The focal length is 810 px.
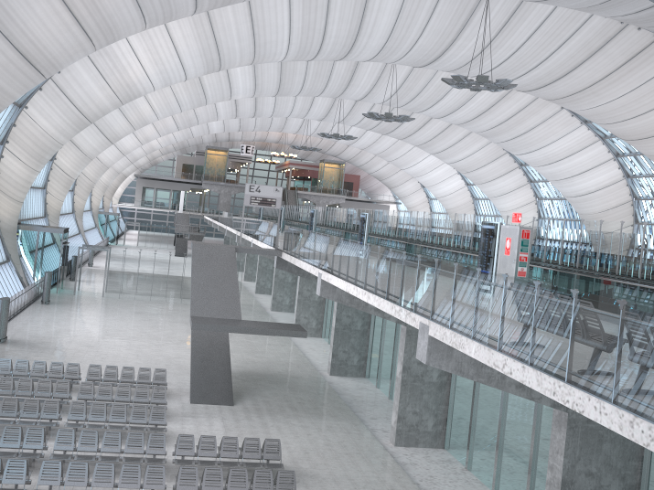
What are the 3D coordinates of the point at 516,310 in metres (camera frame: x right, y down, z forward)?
(2.48, 0.85, 10.69)

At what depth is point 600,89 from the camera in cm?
5037

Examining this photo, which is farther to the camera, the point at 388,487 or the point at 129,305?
the point at 129,305

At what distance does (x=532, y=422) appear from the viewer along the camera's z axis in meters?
19.4

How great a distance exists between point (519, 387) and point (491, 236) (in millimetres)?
6776

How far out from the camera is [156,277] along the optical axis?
51.9m

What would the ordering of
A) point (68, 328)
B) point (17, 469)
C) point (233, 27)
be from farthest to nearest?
point (233, 27)
point (68, 328)
point (17, 469)

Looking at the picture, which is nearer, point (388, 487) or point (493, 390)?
point (388, 487)

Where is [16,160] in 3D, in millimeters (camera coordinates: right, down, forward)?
(-17155, -4669, 44451)

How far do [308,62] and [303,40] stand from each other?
51.8 ft

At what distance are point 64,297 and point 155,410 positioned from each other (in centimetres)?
2911

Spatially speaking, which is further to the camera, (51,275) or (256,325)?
(51,275)

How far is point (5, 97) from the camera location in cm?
2869

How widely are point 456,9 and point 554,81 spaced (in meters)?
9.89

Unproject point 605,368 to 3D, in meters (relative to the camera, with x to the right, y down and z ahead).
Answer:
(2.88, 1.28, 8.50)

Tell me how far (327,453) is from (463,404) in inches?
167

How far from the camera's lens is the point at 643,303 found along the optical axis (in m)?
16.0

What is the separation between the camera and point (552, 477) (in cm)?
1502

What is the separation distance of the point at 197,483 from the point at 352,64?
1938 inches

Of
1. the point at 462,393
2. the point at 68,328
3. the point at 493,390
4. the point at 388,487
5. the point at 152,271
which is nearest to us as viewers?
the point at 388,487

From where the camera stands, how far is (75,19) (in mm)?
27049

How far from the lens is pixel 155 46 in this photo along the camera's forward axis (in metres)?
43.2

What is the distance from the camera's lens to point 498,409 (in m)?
21.4
